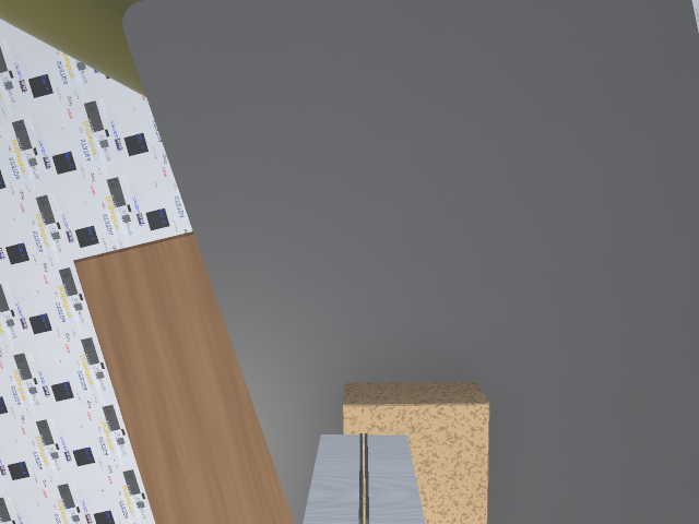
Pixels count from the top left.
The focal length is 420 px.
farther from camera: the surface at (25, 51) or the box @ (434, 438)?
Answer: surface at (25, 51)
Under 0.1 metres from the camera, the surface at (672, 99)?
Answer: No.
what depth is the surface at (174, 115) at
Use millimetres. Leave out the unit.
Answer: 247
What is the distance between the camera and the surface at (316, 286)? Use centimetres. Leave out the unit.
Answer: 25.7
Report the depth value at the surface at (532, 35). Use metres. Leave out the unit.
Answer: 0.237
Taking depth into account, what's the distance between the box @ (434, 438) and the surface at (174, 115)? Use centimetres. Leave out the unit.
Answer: 23.6
